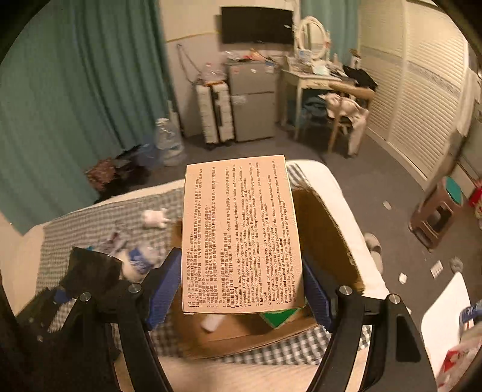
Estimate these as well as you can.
Query: Quick check: the flat printed medicine box at (239, 235) wider than 100 mm?
Result: nope
Query: Which sits closer to the camera, the flat printed medicine box at (239, 235) or the open cardboard box at (325, 241), in this frame?
Result: the flat printed medicine box
Query: what depth is the green box at (279, 318) at
Result: 268 mm
